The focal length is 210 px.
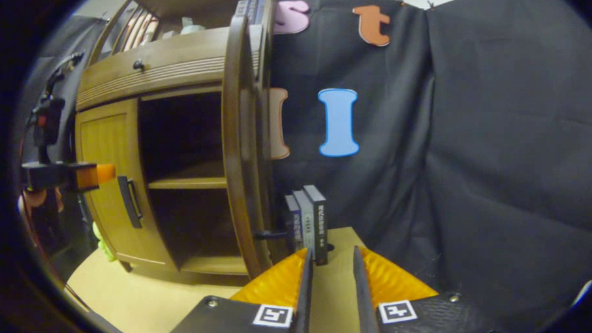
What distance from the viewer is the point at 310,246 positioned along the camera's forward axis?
2.035 ft

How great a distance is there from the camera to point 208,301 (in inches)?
2.82

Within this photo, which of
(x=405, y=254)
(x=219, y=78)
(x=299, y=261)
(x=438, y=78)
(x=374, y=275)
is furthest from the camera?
(x=405, y=254)

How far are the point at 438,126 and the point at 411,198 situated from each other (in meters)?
0.398

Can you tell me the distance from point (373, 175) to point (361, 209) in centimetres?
18.0

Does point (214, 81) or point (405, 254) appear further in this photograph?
point (405, 254)

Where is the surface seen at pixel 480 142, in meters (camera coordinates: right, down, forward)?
(0.631, -0.096, 0.519)

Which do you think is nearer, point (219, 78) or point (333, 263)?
point (219, 78)

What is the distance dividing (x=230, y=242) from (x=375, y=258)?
53.7 centimetres

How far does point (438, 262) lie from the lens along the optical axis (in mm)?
736

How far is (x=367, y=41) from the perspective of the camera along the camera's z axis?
73.8cm

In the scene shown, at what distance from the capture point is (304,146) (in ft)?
2.521

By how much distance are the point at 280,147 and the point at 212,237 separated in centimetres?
41.1

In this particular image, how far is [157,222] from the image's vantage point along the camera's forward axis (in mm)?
432

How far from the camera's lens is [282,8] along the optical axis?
705 mm

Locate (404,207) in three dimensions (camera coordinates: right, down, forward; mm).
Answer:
(498, 224, 872)

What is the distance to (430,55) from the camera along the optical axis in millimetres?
707
